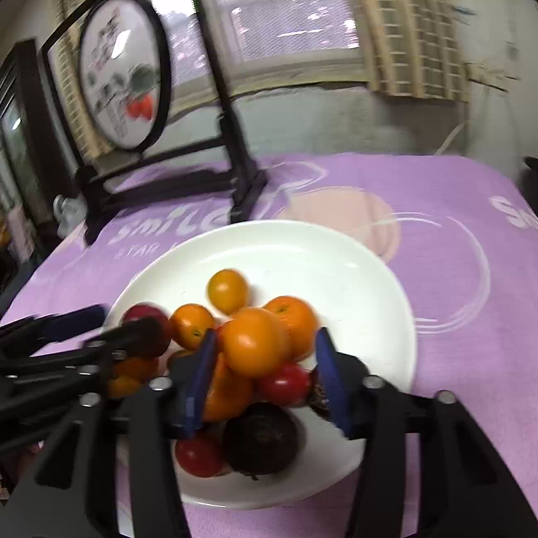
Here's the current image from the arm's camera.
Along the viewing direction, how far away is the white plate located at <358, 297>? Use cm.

19.3 centimetres

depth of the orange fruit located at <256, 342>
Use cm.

12.3 centimetres

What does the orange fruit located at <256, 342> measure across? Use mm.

36 millimetres

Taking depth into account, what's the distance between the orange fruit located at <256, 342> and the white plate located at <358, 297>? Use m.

0.105 metres

